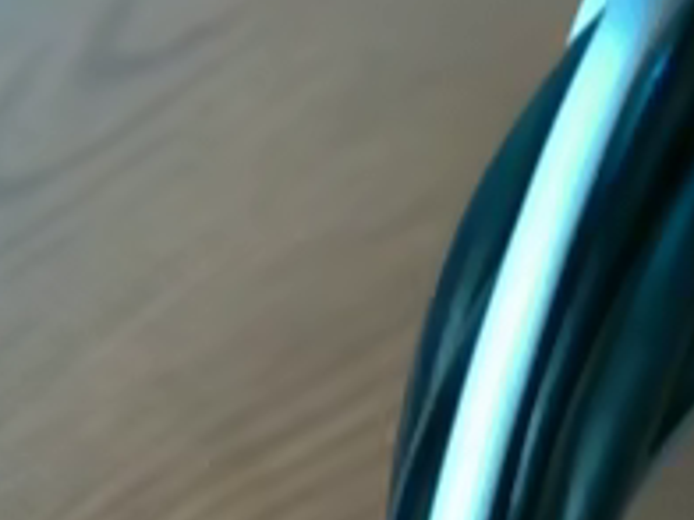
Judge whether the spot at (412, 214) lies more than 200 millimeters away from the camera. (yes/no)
Yes
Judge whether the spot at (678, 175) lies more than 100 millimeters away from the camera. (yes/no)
No
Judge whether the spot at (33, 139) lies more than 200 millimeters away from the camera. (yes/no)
Yes
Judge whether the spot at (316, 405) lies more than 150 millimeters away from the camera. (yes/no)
Yes
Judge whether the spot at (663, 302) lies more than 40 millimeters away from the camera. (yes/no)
Yes
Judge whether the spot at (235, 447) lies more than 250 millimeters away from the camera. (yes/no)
Yes
